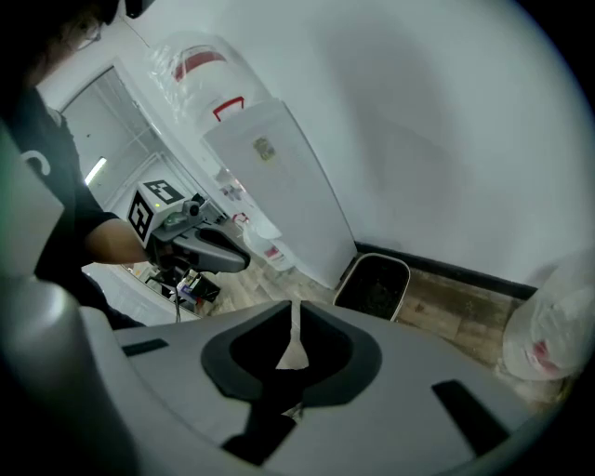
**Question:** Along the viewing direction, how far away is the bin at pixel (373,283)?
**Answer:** 494 millimeters

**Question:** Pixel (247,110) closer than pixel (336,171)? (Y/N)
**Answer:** Y

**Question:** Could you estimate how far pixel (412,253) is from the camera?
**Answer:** 510 millimeters

